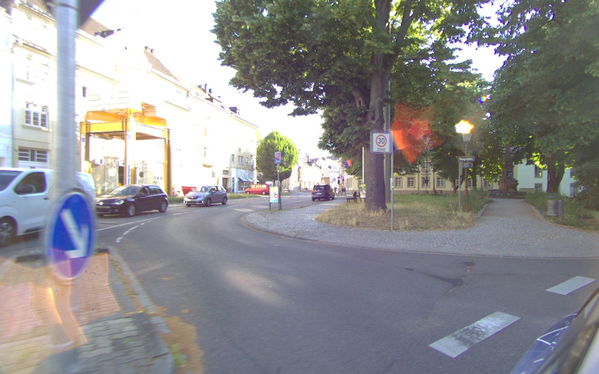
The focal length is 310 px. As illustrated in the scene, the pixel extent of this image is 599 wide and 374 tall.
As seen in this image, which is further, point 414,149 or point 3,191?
point 414,149

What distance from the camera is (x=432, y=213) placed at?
461 inches

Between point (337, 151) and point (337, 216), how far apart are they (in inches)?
546

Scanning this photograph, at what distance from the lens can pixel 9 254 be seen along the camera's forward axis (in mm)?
6193

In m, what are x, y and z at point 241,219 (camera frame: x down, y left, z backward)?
(1.33, 2.44, -13.18)

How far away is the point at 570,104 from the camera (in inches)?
437

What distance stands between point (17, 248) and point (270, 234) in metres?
6.04

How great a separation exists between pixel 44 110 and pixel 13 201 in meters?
26.2

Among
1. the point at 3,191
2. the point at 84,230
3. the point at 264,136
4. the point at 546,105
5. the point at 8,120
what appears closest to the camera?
the point at 3,191

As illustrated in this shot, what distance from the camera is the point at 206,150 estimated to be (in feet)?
162

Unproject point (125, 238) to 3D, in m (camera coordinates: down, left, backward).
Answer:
(1.30, 4.56, -8.16)

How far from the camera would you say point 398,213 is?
11226mm

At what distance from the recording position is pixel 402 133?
2054cm

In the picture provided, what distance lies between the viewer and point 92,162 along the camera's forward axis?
30.0 metres

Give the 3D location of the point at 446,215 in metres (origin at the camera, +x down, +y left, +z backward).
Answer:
(1.00, -5.46, -11.71)

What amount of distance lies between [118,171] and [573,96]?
119 ft

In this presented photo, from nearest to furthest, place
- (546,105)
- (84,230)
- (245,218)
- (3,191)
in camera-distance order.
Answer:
(3,191)
(84,230)
(245,218)
(546,105)

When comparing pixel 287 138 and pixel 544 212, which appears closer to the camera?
pixel 544 212

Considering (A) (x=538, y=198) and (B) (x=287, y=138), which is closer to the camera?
(A) (x=538, y=198)

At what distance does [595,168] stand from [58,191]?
22749 mm

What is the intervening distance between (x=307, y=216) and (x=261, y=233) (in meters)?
3.58

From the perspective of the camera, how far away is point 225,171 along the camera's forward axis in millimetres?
56903

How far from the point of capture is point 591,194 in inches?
658
